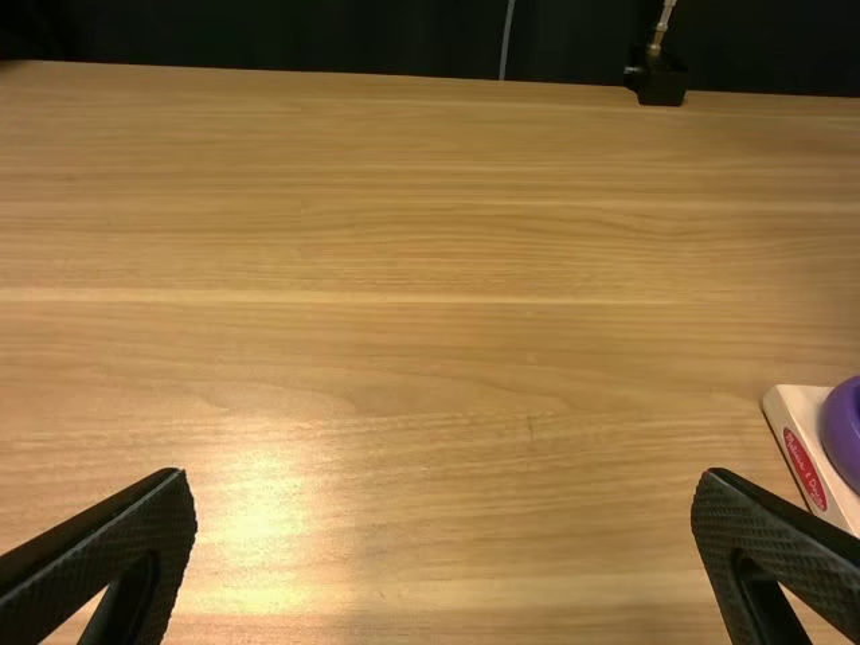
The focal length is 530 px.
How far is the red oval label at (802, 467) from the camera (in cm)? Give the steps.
Real size ≈ 3.8 cm
Endpoints: (783, 428), (824, 510)
Size in pixels = √((824 - 783)² + (510 - 428)²) = 92 px
Depth = focal length × real size / size in pixels = 530 × 3.8 / 92 = 21.9 cm
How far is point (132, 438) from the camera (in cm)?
23.3
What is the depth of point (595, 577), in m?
0.201
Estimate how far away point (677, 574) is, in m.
0.204
